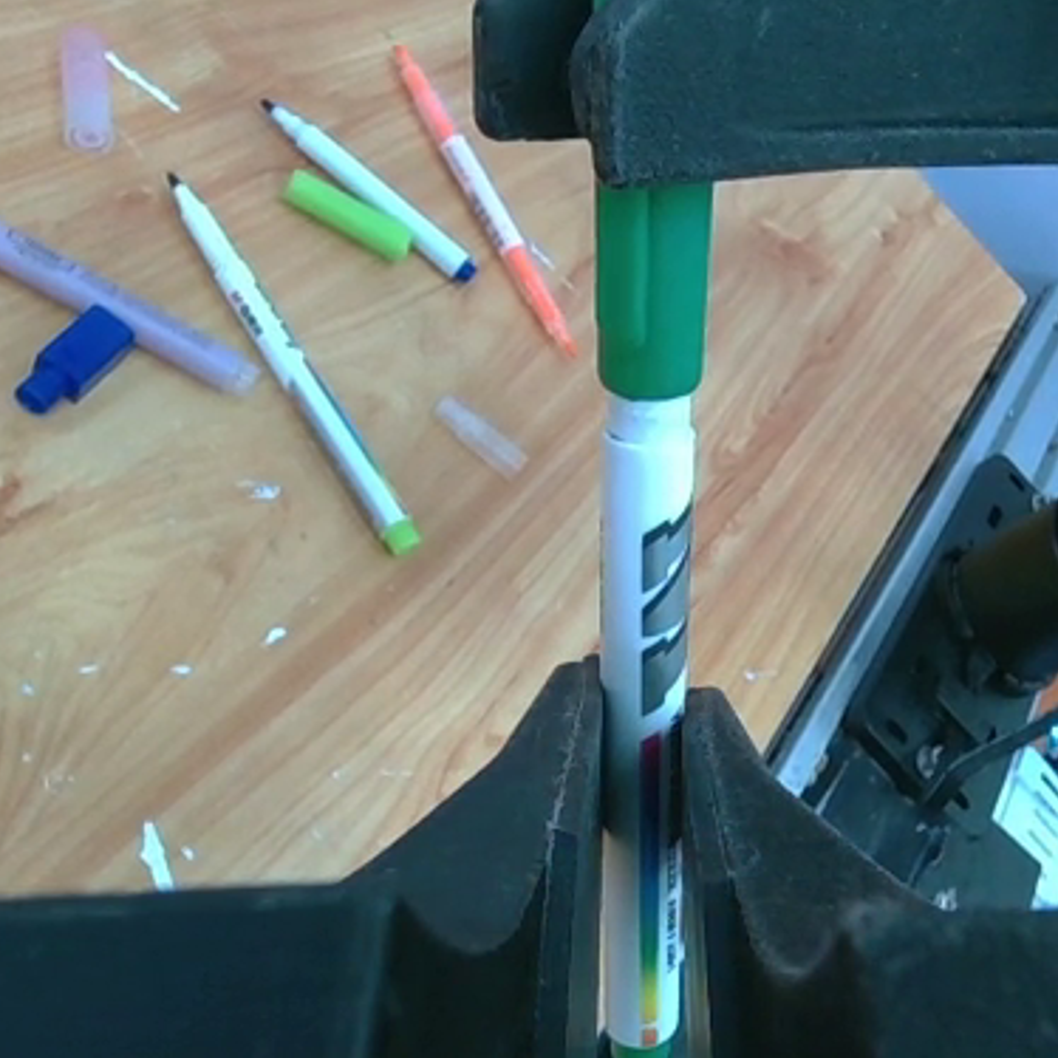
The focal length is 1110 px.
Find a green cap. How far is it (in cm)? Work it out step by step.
Pixel: (315, 199)
Opposite edges: (290, 183), (409, 249)
Size in the image = sqrt((409 - 290)**2 + (249 - 183)**2) = 136 px
Physical size ~ 4.2 cm
Depth = focal length * physical size / size in the image = 1110 * 4.2 / 136 = 34.3 cm
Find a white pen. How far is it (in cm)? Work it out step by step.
Pixel: (210, 236)
Opposite edges: (168, 175), (409, 548)
Size in the image = sqrt((409 - 168)**2 + (548 - 175)**2) = 444 px
Physical size ~ 13.5 cm
Depth = focal length * physical size / size in the image = 1110 * 13.5 / 444 = 33.8 cm
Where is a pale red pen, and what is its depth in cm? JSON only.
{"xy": [437, 117], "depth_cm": 40.5}
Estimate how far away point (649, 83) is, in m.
0.09
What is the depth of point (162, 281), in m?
0.32
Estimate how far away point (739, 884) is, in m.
0.08
